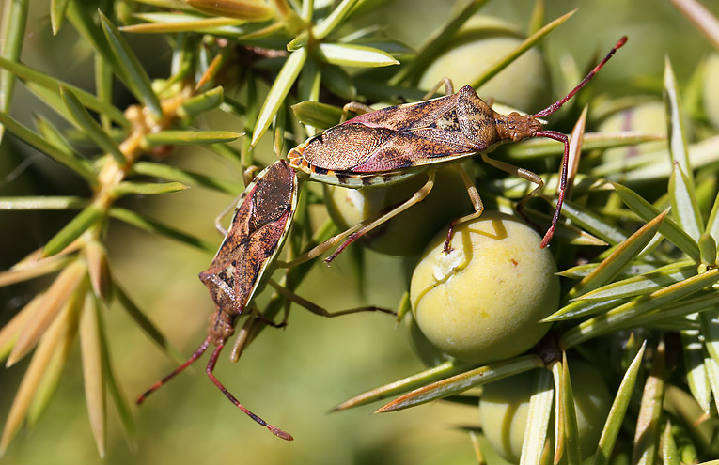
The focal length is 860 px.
Q: From end to end, how long is the mating pair of bugs? Round it.
A: 0.03 meters
Q: Find the depth of the lower brown bug seen at (x=250, y=269). Round it.
A: 0.04 meters
